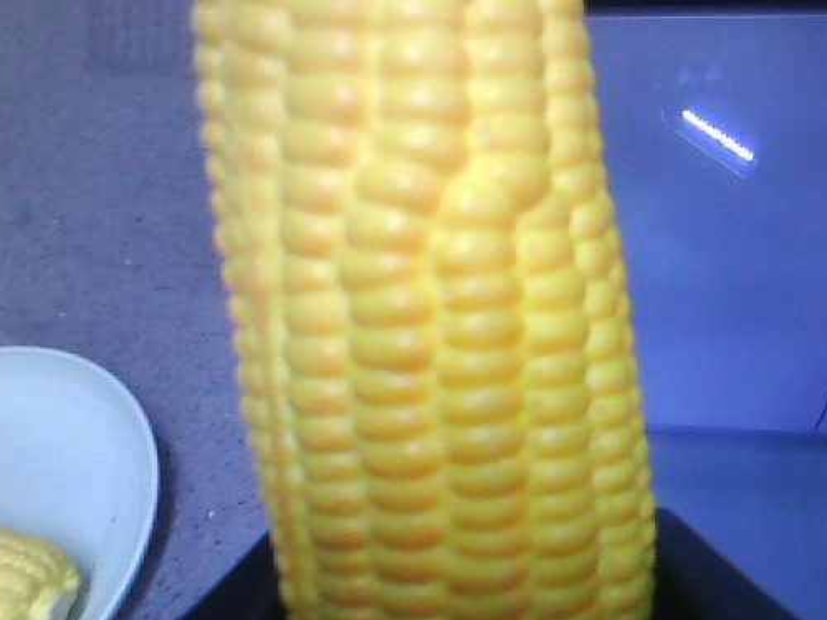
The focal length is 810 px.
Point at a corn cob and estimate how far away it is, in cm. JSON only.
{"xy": [417, 235], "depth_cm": 7.7}
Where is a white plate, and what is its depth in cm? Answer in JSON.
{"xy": [57, 447], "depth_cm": 40.9}
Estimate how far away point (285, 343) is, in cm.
8.2
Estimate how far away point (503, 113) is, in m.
0.079
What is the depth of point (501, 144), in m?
0.079
